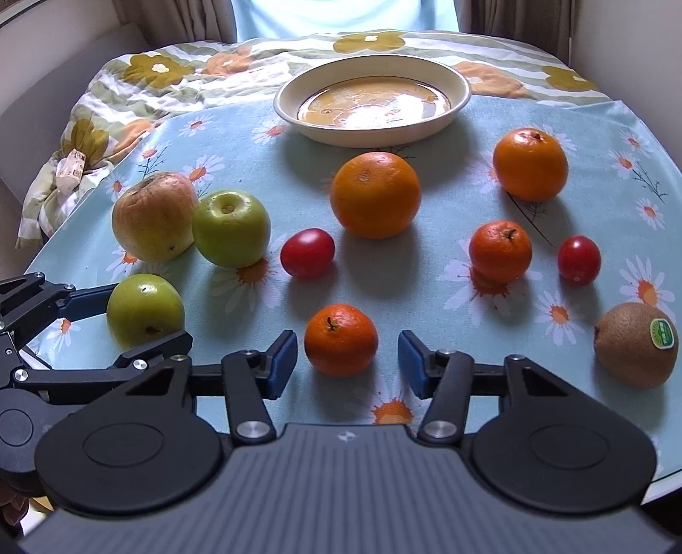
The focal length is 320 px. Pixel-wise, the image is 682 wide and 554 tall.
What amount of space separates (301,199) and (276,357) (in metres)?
0.162

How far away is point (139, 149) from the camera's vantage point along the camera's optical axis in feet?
1.126

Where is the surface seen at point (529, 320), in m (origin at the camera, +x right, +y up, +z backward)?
(0.110, -0.034, -0.164)

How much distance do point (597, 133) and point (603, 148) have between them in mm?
35

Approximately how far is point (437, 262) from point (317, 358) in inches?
3.89

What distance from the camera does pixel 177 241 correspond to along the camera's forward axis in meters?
0.210

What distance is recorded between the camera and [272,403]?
0.519 feet

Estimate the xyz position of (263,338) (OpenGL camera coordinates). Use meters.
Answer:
(-0.049, -0.045, -0.182)

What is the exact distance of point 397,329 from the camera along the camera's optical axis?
0.575 feet

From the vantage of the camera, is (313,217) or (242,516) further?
(313,217)

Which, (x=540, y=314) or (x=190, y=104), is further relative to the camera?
(x=190, y=104)

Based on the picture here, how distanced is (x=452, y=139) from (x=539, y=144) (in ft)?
0.327

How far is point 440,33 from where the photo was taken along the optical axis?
36.51 inches

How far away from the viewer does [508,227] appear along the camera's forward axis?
0.170 meters

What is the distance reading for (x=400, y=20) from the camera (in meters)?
1.214

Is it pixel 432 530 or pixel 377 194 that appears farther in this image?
pixel 377 194

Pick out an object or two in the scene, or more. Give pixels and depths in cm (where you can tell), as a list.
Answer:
- small mandarin [341, 339]: 14.6 cm
- cream dish [373, 105]: 31.3 cm
- kiwi [635, 345]

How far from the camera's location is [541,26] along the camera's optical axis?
3.023 ft
